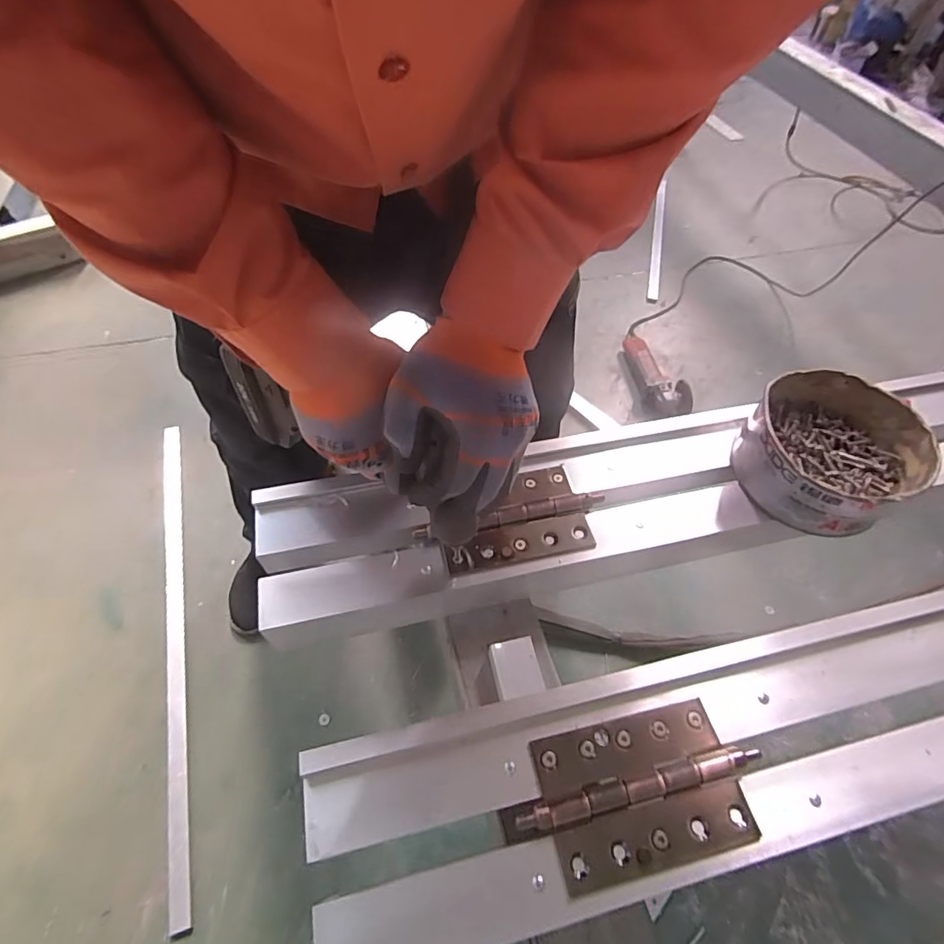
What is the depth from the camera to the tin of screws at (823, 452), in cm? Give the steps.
Edge pixels: (729, 455), (941, 455)
Actual size parallel to the image plane ~ 22.4 cm
Size in pixels = 941 - 729 = 212 px
Focal length ~ 510 px
Distance from the camera = focal length * actual size / size in pixels = 510 * 22.4 / 212 = 53.9 cm
